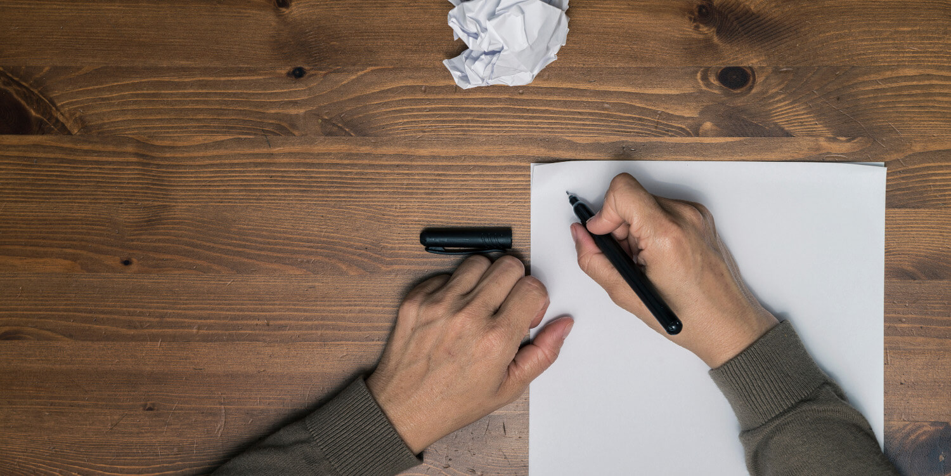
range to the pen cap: 37.4 cm.
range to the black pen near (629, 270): 34.4 cm.
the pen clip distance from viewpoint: 38.2 cm.
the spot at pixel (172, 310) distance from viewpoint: 38.9 cm.
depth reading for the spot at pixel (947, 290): 37.4 cm.
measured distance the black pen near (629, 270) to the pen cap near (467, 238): 9.9 cm.
